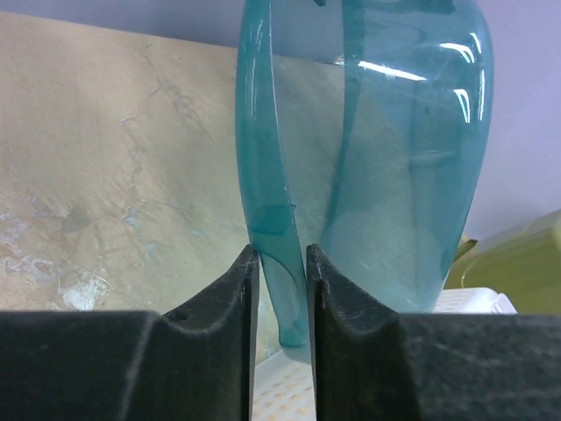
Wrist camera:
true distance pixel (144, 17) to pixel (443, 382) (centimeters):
43.4
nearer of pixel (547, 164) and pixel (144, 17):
pixel (144, 17)
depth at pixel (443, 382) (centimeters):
3.1
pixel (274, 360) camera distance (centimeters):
24.5
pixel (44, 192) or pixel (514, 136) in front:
pixel (44, 192)
